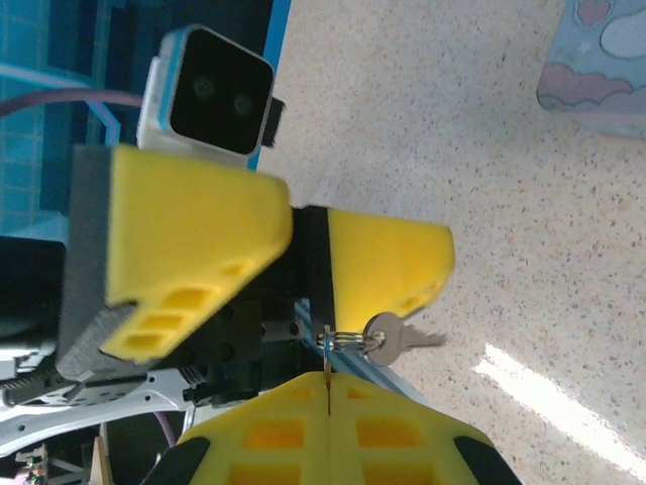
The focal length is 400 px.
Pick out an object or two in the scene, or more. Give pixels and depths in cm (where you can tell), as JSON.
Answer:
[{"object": "small silvery key", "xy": [327, 354]}, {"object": "pale blue cartoon tin", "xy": [601, 61], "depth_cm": 19.4}]

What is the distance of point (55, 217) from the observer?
59.5 cm

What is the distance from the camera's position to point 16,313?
0.16 metres

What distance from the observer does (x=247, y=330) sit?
0.15 metres

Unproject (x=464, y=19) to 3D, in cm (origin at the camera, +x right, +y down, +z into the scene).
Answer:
(12.4, -20.0, 34.5)

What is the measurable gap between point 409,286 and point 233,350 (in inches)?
2.74

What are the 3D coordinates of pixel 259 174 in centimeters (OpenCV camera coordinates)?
(-1.3, -1.5, 8.2)

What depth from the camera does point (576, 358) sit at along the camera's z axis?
0.26 meters

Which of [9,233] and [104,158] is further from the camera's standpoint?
[9,233]

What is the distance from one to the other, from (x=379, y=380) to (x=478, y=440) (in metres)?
0.37

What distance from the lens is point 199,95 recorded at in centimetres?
14.7

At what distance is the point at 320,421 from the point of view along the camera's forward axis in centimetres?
6.8

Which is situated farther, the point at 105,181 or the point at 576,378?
the point at 576,378

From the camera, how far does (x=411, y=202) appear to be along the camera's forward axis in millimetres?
385

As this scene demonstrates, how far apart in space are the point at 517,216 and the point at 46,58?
0.62m

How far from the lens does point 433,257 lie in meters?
0.14

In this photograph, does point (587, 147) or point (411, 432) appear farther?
point (587, 147)
